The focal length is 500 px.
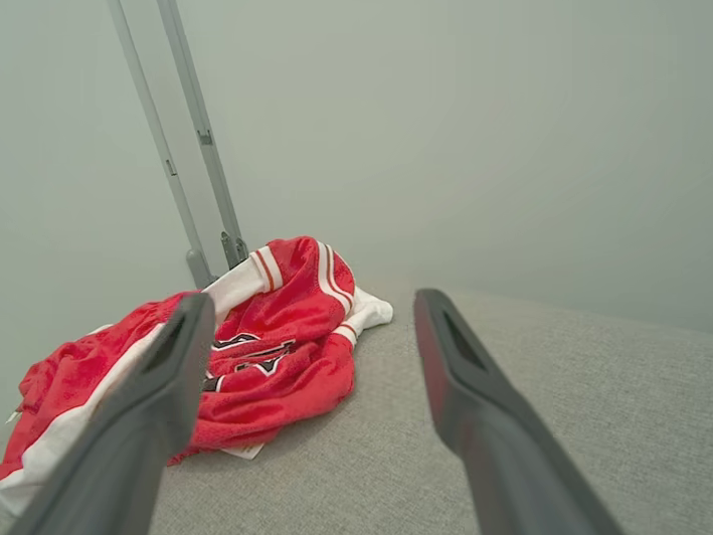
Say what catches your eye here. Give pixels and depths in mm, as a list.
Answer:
- garment (254,359): 369 mm

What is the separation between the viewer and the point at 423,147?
2.635 ft

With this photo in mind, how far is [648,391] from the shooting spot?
13.19 inches

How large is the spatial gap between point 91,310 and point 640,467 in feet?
3.364

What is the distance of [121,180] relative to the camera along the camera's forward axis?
3.363ft

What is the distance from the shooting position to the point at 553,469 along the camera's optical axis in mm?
73

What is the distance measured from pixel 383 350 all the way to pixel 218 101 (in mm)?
847

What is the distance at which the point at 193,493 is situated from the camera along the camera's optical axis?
1.024 ft

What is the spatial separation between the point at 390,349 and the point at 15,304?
2.770ft

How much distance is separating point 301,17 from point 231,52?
20.9 cm

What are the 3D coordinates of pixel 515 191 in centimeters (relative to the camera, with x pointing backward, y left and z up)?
(-74.1, -22.5, 10.9)

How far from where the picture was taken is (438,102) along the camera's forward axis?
0.755 meters

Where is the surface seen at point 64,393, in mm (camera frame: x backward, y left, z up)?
(-325, 203, -89)

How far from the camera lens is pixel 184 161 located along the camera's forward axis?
3.733 ft

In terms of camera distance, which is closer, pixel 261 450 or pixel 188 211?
pixel 261 450

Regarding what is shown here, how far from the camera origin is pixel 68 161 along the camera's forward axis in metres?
0.937

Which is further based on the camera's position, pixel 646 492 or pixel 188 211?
pixel 188 211

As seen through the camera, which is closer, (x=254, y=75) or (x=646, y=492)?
(x=646, y=492)
